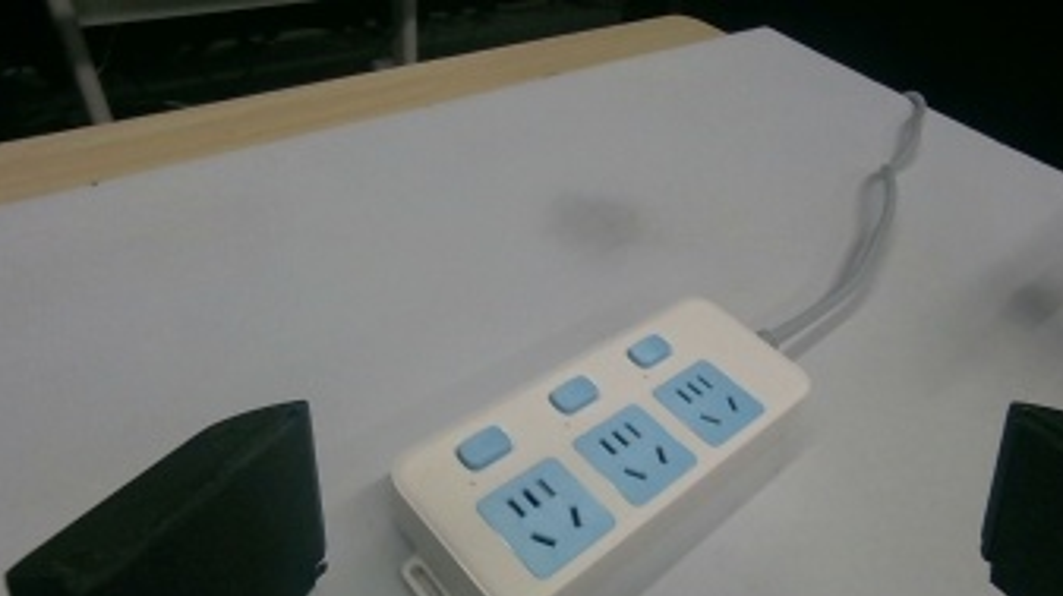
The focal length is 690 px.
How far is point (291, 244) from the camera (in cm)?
33.6
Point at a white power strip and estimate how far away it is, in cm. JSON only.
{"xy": [572, 487], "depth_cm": 23.2}
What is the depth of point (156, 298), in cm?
29.9
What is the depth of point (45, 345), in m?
0.273
